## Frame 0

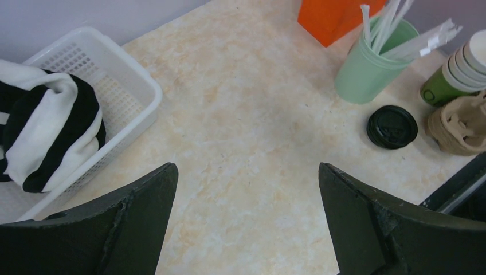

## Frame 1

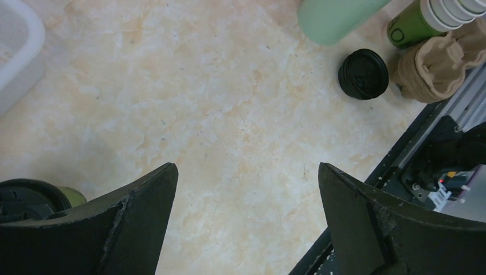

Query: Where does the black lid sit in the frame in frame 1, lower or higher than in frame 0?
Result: Higher
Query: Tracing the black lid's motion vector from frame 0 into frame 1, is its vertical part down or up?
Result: Up
